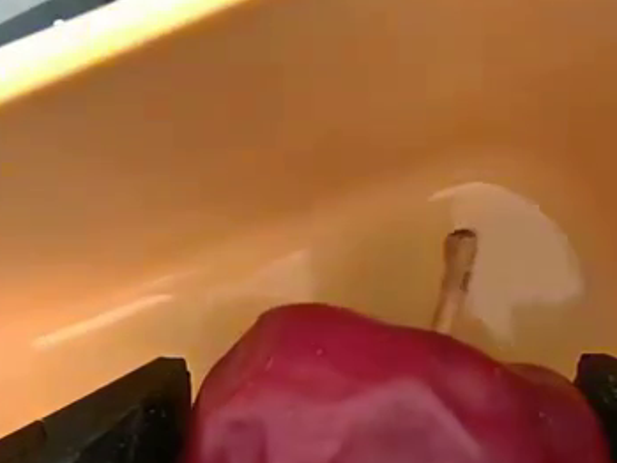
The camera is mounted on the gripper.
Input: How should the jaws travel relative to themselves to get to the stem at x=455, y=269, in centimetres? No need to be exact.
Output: Right 2 cm / up 1 cm / forward 2 cm.
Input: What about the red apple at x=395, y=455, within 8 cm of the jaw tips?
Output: Yes.
